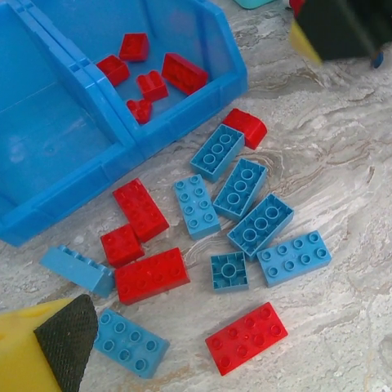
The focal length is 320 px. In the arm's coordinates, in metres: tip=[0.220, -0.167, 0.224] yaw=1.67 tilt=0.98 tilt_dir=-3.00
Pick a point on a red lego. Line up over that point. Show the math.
Red lego: at (246, 337)
Where the gripper would land: (264, 362)
Gap right in the image ≈ -0.013 m
Gap up in the image ≈ 0.018 m
Image right, in the arm's axes = (cos(yaw), sin(yaw)) = (cos(1.67), sin(1.67)) = (-0.099, 0.995)
Image up, in the arm's axes = (-sin(yaw), cos(yaw)) = (-0.995, -0.099)
Move = gap right · image right + gap up · image up = -0.013 · (-0.099, 0.995) + 0.018 · (-0.995, -0.099) = (-0.017, -0.015) m
Target = tip + move = (0.220, -0.167) + (-0.017, -0.015) = (0.203, -0.182) m
Distance to move = √((-0.017)² + (-0.015)²) = 0.023 m
Lined up before moving (within 0.02 m)? 0.023 ≥ 0.02, so no
